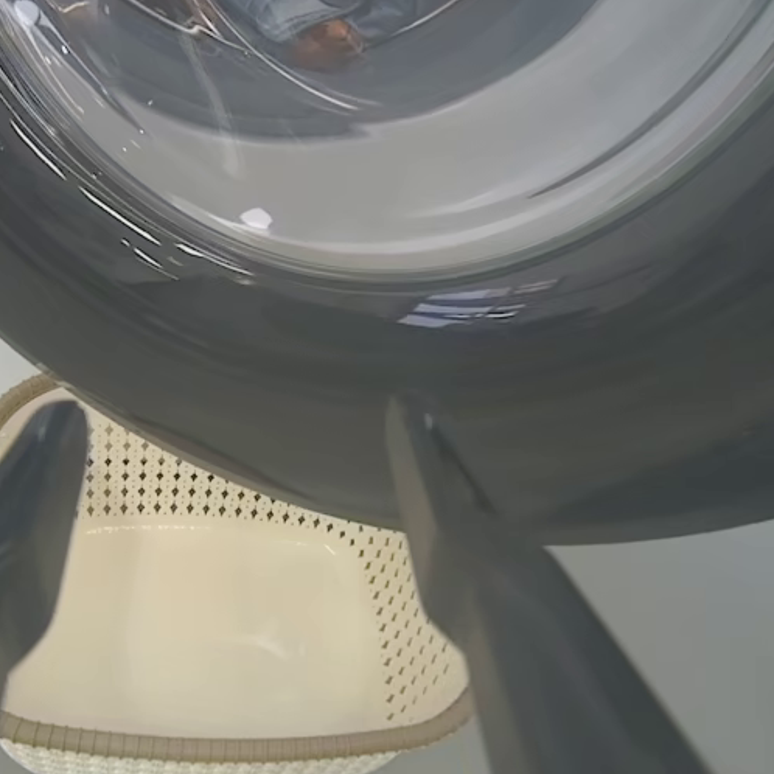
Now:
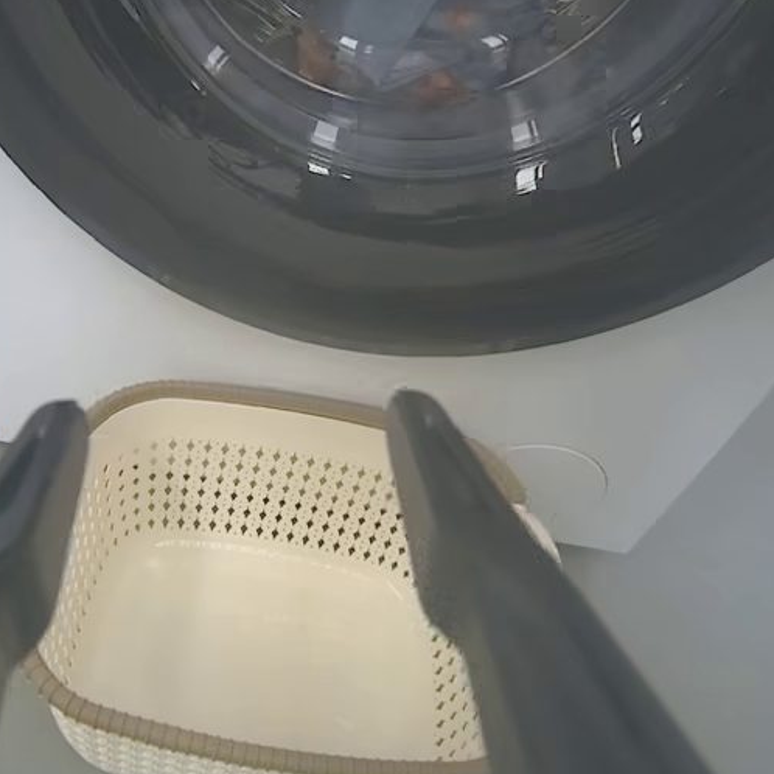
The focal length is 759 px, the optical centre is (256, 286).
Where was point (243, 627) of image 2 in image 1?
[180, 610]
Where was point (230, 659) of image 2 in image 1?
[170, 645]
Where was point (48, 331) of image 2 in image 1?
out of view
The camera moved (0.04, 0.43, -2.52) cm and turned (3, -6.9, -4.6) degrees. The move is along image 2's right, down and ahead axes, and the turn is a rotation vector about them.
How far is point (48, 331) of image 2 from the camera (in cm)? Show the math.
Same point in image 1: out of view, so can't triangulate
Estimated depth ≈ 48.8 cm
